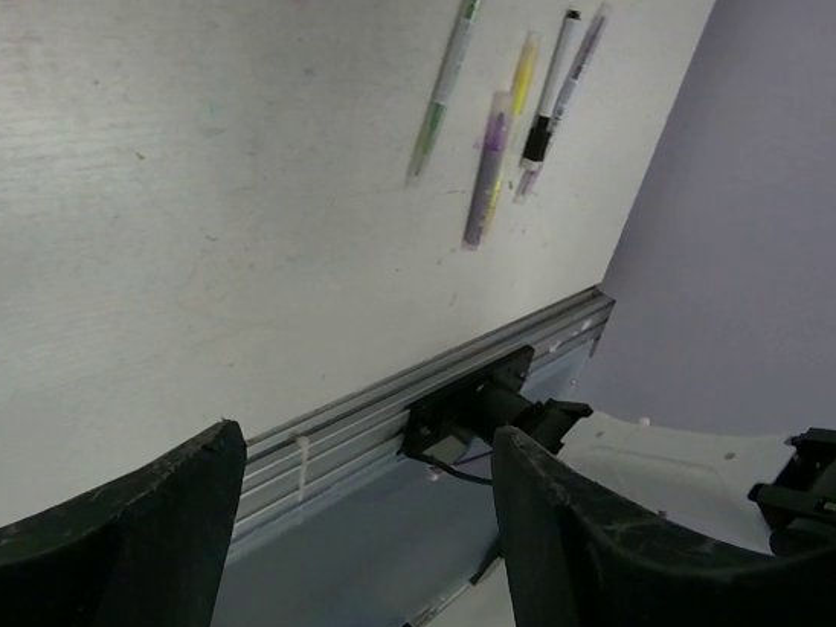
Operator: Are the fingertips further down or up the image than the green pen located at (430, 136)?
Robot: down
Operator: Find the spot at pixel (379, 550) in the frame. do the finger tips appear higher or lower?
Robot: higher
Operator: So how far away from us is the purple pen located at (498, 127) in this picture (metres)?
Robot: 0.426
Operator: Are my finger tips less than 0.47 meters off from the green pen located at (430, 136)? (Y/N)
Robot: Y
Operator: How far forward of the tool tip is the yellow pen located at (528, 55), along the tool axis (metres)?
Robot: 0.346
